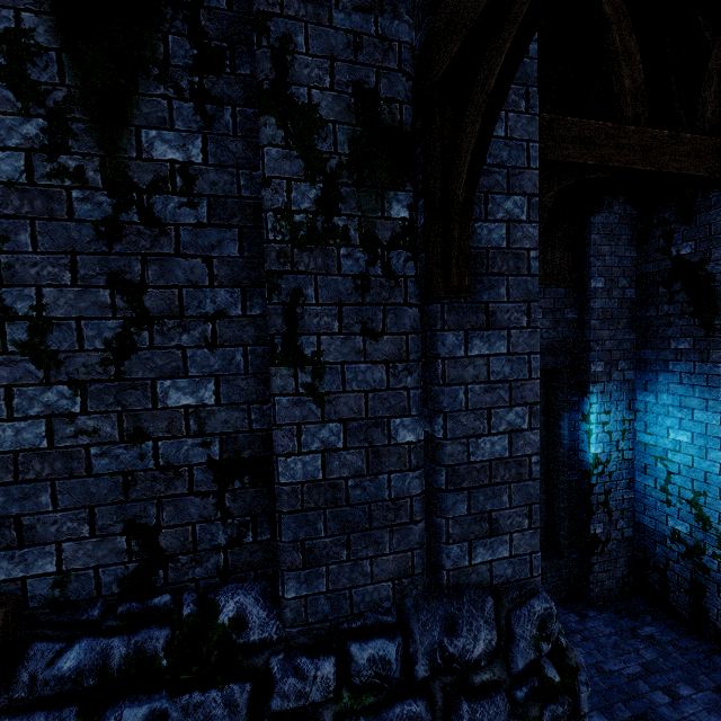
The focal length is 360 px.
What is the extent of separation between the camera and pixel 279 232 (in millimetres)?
2152

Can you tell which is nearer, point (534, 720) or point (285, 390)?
point (285, 390)

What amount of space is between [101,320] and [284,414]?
4.11 ft

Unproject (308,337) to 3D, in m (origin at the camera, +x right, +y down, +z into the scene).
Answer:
(-0.32, -0.14, 2.22)

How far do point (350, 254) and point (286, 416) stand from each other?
1.08m

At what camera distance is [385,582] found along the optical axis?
7.93 feet

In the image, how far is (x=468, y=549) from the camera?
2.56 m

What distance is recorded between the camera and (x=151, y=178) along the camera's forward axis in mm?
2234

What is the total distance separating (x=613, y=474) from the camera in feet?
21.8

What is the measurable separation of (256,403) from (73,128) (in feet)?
6.41

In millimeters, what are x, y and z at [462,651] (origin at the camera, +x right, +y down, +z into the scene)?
(668, 1908, 2361)

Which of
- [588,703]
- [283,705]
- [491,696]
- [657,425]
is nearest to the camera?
[283,705]

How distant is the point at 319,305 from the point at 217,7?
2.00 meters

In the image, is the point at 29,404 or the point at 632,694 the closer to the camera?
the point at 29,404

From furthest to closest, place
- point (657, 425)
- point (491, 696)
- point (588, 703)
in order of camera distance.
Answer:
point (657, 425), point (588, 703), point (491, 696)

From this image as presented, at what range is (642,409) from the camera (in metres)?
6.68

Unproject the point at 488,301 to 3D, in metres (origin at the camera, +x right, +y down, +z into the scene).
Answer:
(0.89, -0.41, 2.51)

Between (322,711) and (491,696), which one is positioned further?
(491,696)

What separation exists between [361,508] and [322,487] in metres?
0.30

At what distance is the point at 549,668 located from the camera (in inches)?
100

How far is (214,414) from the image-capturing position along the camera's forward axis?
2.38m

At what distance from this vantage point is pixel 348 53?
2.20 metres

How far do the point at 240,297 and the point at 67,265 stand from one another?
1.00m
